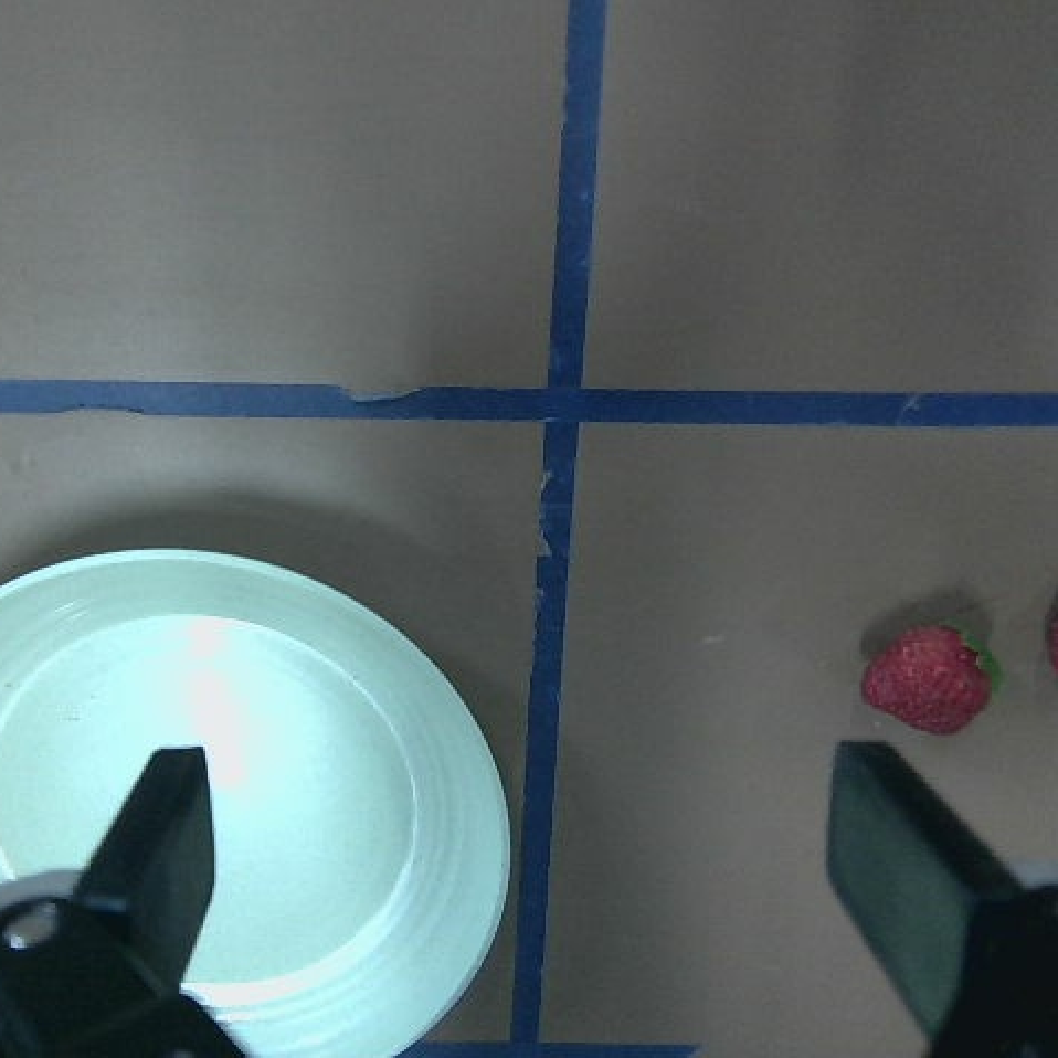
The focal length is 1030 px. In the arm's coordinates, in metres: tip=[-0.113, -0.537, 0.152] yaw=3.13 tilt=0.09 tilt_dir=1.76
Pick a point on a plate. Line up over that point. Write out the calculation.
Plate: at (16, 727)
Spot straight below the gripper: (484, 507)
Error right in the image ~ -0.144 m
Error up in the image ~ -0.067 m
Image right, in the arm's axes = (cos(yaw), sin(yaw)) = (cos(3.13), sin(3.13)) = (-1.000, 0.012)
Image up, in the arm's axes = (-sin(yaw), cos(yaw)) = (-0.012, -1.000)
Move = error right * image right + error up * image up = -0.144 * (-1.000, 0.012) + (-0.067) * (-0.012, -1.000) = (0.145, 0.065) m
New position = tip + move = (-0.113, -0.537) + (0.145, 0.065) = (0.032, -0.472) m
Distance to move = sqrt(0.145**2 + 0.065**2) = 0.159 m
Lined up already (within 0.02 m)? 0.159 >= 0.02, so no
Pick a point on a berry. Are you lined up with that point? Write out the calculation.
Berry: at (935, 681)
Spot straight below the gripper: (484, 507)
Error right in the image ~ 0.128 m
Error up in the image ~ -0.047 m
Image right, in the arm's axes = (cos(yaw), sin(yaw)) = (cos(3.13), sin(3.13)) = (-1.000, 0.012)
Image up, in the arm's axes = (-sin(yaw), cos(yaw)) = (-0.012, -1.000)
Move = error right * image right + error up * image up = 0.128 * (-1.000, 0.012) + (-0.047) * (-0.012, -1.000) = (-0.127, 0.049) m
New position = tip + move = (-0.113, -0.537) + (-0.127, 0.049) = (-0.240, -0.488) m
Distance to move = sqrt((-0.127)**2 + 0.049**2) = 0.136 m
Lined up (within 0.02 m)? 0.136 >= 0.02, so no
